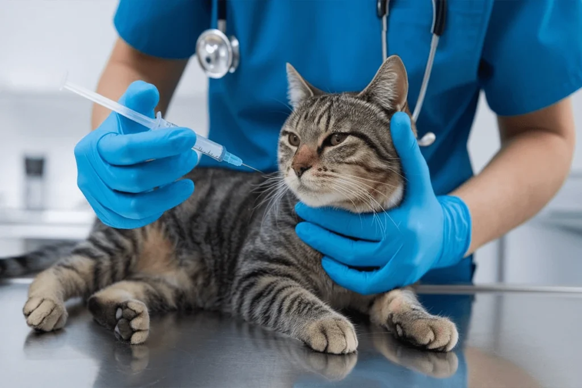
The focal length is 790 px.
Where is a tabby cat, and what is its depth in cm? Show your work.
Location: (255, 237)
Edge pixels: (31, 324), (402, 178)
Apparent size = √((402 − 31)² + (324 − 178)²) = 399 px
True size ≈ 37.3 cm
Distance = focal length × true size ÷ apparent size = 790 × 37.3 ÷ 399 = 73.9 cm
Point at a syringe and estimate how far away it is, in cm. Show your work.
Location: (154, 124)
Edge pixels: (62, 82), (260, 171)
Apparent size = √((260 − 62)² + (171 − 82)²) = 217 px
True size ≈ 17.8 cm
Distance = focal length × true size ÷ apparent size = 790 × 17.8 ÷ 217 = 64.8 cm
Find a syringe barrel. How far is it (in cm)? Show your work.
Location: (199, 141)
Edge pixels: (156, 118), (223, 155)
Apparent size = √((223 − 156)² + (155 − 118)²) = 77 px
True size ≈ 6.4 cm
Distance = focal length × true size ÷ apparent size = 790 × 6.4 ÷ 77 = 65.7 cm
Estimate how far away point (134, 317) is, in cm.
64.4
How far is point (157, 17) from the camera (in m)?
0.816
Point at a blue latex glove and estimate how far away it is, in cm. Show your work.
Location: (398, 229)
Edge pixels: (323, 266), (457, 197)
Apparent size = √((457 − 323)² + (266 − 197)²) = 151 px
True size ≈ 13.3 cm
Distance = focal length × true size ÷ apparent size = 790 × 13.3 ÷ 151 = 69.6 cm
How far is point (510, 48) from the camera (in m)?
0.781
